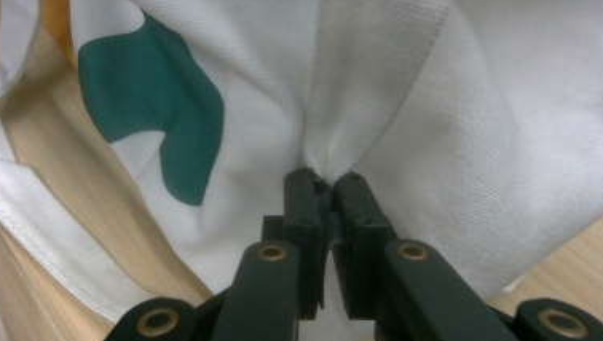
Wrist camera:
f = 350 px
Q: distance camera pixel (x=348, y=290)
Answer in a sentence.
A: The estimated depth of pixel (x=348, y=290) from the camera is 0.079 meters.
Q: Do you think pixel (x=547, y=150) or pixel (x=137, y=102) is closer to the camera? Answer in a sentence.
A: Depth-wise, of pixel (x=547, y=150) and pixel (x=137, y=102), the nearer is pixel (x=547, y=150).
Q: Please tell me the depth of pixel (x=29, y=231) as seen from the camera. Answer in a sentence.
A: Pixel (x=29, y=231) is at a depth of 0.146 meters.
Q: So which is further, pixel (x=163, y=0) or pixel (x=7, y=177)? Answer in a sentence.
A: In terms of distance to the camera, between pixel (x=163, y=0) and pixel (x=7, y=177) the larger belongs to pixel (x=7, y=177).
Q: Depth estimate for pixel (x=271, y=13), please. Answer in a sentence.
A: Along the camera's viewing axis, pixel (x=271, y=13) is 0.096 meters out.
